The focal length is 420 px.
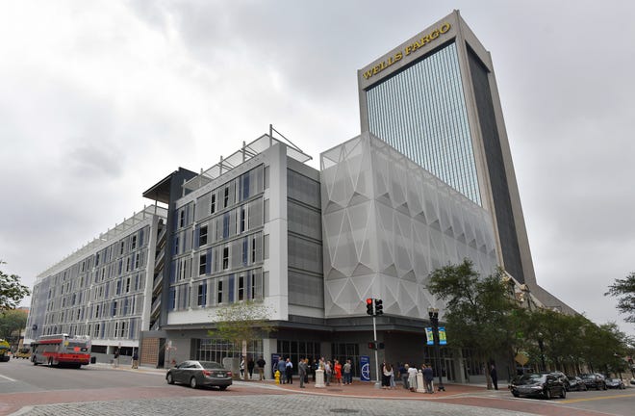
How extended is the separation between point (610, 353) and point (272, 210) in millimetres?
50532

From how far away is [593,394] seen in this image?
32.0 meters

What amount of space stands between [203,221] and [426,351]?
84.6ft

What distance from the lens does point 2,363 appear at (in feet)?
140

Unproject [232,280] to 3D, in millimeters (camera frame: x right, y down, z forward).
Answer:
(-7745, 6608, 38188)

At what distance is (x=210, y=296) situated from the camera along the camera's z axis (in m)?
40.4

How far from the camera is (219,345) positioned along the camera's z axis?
38625 millimetres

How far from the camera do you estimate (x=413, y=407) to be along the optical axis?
16.5 m

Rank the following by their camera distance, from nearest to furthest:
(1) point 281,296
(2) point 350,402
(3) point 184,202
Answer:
(2) point 350,402, (1) point 281,296, (3) point 184,202

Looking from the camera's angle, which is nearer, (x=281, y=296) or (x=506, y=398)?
(x=506, y=398)

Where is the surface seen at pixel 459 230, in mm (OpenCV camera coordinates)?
(16870, 2688, 49906)

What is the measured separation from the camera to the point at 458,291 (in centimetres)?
3219

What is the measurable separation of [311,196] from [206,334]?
1641cm

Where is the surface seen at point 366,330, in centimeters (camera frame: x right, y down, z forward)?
(391, 987, 3378)

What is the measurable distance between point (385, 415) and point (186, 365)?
13291 mm

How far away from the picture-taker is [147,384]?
897 inches

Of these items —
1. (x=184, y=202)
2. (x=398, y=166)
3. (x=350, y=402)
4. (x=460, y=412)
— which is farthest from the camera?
(x=184, y=202)

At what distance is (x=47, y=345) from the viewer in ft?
124

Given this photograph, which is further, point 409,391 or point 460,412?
point 409,391

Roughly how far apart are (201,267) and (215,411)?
31233 mm

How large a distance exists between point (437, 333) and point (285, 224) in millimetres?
15009

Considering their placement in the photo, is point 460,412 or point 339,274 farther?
point 339,274

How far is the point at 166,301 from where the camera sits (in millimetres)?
46625
